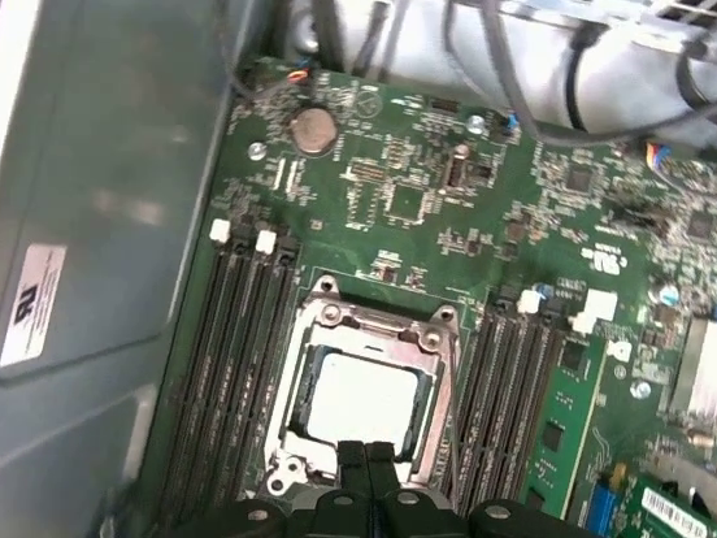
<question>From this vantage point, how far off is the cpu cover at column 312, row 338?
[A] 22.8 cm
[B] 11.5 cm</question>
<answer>A</answer>
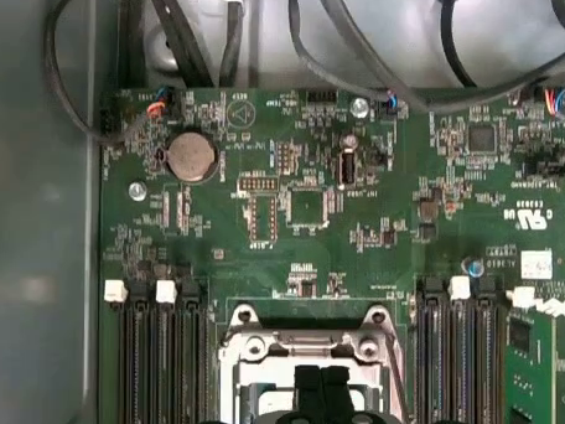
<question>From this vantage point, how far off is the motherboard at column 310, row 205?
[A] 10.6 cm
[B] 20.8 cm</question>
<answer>B</answer>
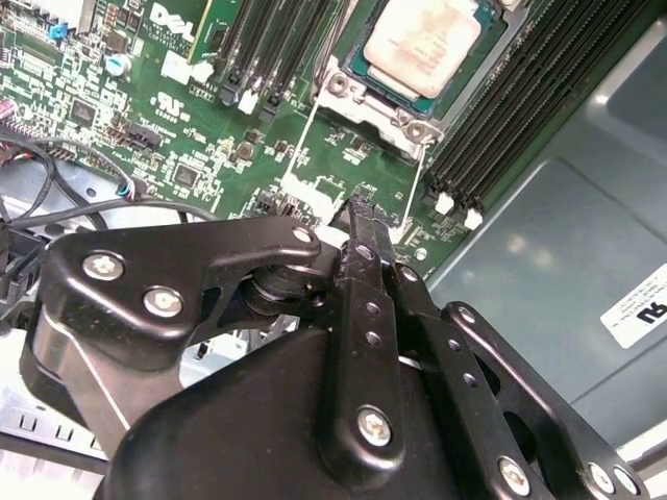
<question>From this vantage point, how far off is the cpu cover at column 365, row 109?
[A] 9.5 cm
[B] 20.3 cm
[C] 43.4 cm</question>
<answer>B</answer>
